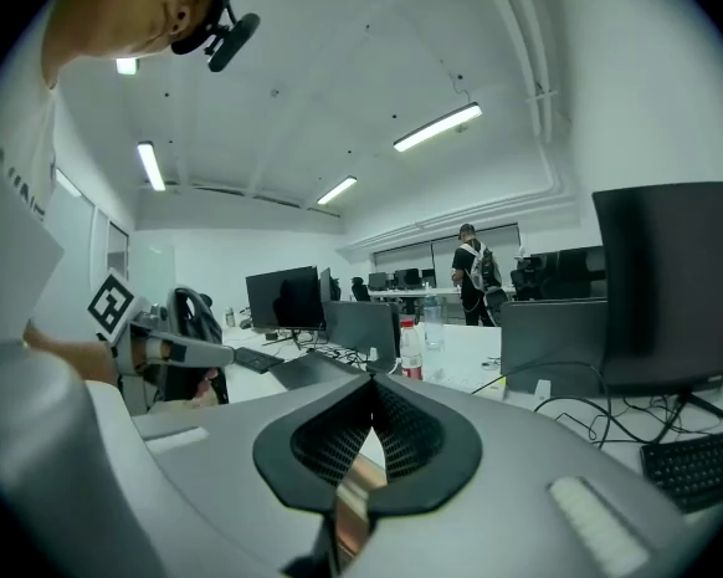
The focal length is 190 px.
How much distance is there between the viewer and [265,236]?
4173 mm

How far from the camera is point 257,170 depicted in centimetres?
295.3

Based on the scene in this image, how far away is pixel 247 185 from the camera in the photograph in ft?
11.87

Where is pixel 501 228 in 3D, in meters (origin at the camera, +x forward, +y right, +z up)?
(2.818, 2.561, 1.109)

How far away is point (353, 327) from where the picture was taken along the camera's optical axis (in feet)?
2.92

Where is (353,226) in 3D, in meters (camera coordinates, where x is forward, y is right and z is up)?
(5.356, -0.248, 1.842)

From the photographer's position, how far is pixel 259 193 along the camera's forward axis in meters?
3.76

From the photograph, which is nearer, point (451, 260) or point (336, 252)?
point (451, 260)

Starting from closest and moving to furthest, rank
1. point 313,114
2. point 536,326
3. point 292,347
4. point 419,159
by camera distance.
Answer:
point 536,326 < point 292,347 < point 313,114 < point 419,159

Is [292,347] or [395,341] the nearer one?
[395,341]

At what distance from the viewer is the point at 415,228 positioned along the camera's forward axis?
11.869 feet

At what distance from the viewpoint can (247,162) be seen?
2850 millimetres

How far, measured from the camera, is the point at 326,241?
5268 millimetres

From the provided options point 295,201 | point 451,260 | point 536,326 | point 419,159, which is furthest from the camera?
point 295,201

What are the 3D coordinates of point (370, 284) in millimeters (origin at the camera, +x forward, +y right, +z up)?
(4979, 249, 133)

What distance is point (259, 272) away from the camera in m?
4.03

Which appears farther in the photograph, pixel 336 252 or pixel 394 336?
pixel 336 252

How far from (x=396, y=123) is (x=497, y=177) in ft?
6.26

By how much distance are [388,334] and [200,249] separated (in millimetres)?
4413

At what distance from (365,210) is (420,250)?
1.89 metres

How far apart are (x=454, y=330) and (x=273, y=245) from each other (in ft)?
14.56

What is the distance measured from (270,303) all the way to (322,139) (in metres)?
2.96

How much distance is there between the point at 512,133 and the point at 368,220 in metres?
3.79
